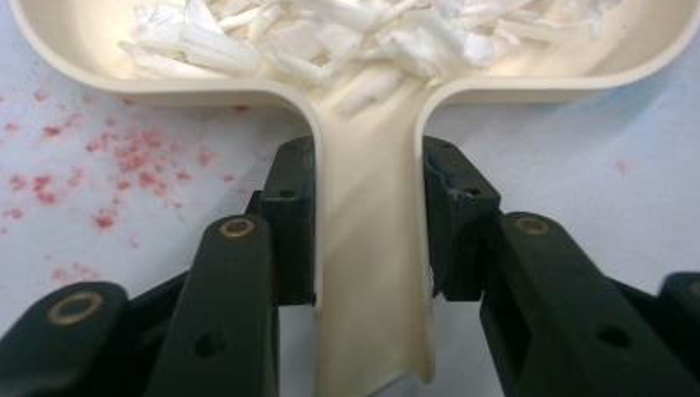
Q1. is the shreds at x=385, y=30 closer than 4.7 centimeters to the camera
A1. nope

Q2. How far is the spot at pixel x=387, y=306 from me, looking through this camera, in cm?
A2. 10.0 centimeters

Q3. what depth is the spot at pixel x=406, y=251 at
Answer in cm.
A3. 10.1 centimeters

